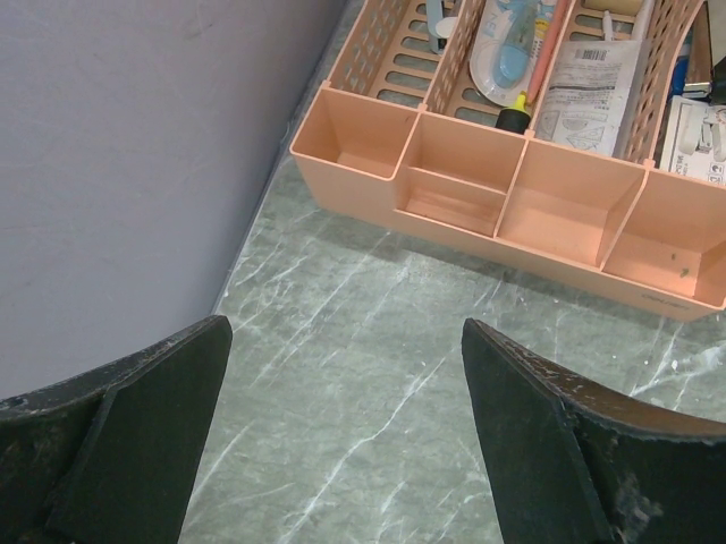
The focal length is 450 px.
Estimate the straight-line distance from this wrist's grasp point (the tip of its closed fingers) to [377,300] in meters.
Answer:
0.228

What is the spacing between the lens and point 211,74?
33.1 cm

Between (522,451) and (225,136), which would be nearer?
(522,451)

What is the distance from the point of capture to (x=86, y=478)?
8.1cm

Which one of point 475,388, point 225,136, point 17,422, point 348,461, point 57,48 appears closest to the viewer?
point 17,422

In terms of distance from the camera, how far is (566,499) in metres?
0.065

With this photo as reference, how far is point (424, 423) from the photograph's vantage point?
1.119 ft

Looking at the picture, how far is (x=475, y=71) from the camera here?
1.326 ft

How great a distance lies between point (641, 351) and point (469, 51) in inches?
12.01

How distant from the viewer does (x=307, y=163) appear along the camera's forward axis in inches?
13.23

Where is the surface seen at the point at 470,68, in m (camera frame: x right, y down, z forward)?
(0.100, -0.190, 0.405)

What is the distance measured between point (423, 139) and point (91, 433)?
0.319 m

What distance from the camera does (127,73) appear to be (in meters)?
0.264

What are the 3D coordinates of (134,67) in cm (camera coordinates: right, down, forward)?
(-13.9, -12.7, 26.8)

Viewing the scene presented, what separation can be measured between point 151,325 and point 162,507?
10.65 inches

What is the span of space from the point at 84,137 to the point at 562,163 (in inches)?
12.12

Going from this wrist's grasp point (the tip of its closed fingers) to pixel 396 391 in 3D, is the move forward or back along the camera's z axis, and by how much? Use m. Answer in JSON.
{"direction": "forward", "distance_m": 0.202}

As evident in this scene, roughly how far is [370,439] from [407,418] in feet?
0.108

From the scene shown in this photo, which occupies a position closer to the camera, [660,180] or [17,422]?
[17,422]

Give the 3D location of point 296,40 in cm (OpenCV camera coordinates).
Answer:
(-6.4, -22.9, 43.0)

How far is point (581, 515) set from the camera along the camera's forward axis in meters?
0.063

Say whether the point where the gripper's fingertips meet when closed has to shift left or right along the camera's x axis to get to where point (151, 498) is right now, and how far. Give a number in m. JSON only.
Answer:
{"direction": "left", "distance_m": 0.050}

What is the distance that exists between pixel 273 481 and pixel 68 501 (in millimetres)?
292

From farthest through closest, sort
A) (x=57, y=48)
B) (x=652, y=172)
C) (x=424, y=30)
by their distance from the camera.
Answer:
(x=424, y=30) → (x=652, y=172) → (x=57, y=48)

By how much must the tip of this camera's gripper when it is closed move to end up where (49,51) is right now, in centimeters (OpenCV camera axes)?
(-15.7, -13.0, 7.0)

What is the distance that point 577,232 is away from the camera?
346mm
